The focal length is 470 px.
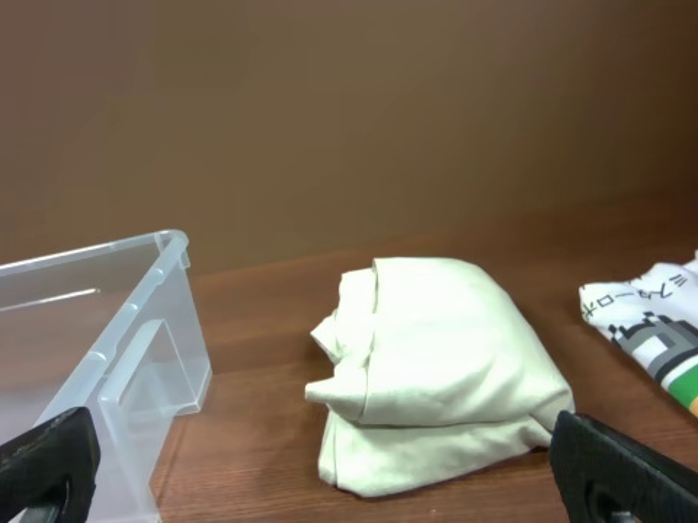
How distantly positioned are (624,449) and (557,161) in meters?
0.582

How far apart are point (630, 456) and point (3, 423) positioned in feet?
1.735

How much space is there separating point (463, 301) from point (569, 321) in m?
0.119

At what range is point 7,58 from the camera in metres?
0.513

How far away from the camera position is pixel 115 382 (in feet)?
0.841

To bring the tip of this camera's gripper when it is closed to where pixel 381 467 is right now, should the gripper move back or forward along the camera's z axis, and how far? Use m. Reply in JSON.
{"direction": "forward", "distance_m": 0.192}

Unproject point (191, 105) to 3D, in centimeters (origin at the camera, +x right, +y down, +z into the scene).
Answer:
(-18.5, -18.3, 54.5)

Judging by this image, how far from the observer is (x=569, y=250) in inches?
20.26

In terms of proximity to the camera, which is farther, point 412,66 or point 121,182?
point 121,182

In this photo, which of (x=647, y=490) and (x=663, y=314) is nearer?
(x=647, y=490)

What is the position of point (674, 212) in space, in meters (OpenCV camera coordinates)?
(0.375, -0.056, 0.550)

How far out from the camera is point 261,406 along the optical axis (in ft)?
1.273

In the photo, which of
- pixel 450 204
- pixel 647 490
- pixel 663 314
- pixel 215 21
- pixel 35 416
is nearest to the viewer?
pixel 647 490

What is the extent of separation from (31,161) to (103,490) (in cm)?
47.1

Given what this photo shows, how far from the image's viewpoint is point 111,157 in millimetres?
571

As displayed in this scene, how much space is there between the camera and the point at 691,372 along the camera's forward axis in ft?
0.985

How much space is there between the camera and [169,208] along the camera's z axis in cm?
60.5

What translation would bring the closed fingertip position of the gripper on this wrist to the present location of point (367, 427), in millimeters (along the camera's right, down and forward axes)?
(14, 69, 198)

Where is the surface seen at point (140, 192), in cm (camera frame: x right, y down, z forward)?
(-26.7, -8.8, 59.4)

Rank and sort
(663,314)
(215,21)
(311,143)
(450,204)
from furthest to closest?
(450,204), (311,143), (215,21), (663,314)

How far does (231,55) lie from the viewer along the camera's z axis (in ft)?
1.710

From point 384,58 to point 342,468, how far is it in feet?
1.415

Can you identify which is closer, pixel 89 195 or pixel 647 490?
pixel 647 490

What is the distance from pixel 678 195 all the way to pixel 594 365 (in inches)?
14.09

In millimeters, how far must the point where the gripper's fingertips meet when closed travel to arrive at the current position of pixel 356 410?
191

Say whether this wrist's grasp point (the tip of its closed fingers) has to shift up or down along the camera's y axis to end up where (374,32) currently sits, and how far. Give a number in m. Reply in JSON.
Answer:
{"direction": "up", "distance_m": 0.286}

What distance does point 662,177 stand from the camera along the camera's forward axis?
0.609 m
